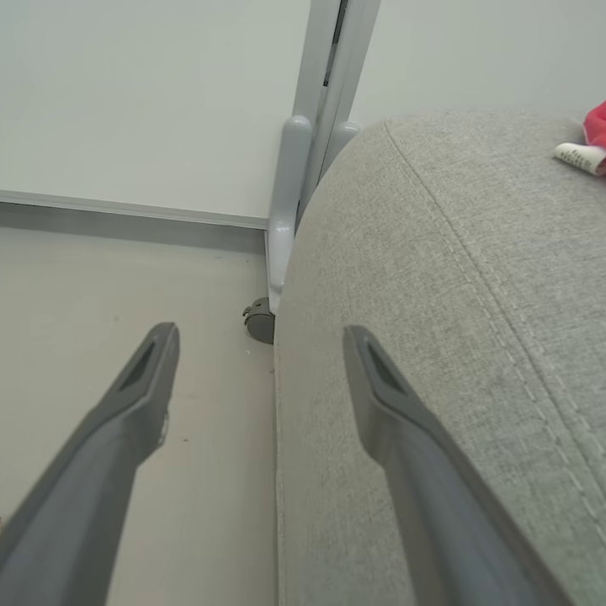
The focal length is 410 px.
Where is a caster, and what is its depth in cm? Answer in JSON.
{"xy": [257, 314], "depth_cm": 53.3}
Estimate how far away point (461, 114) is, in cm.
26.0
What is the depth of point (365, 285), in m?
0.203
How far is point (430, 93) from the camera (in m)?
0.518
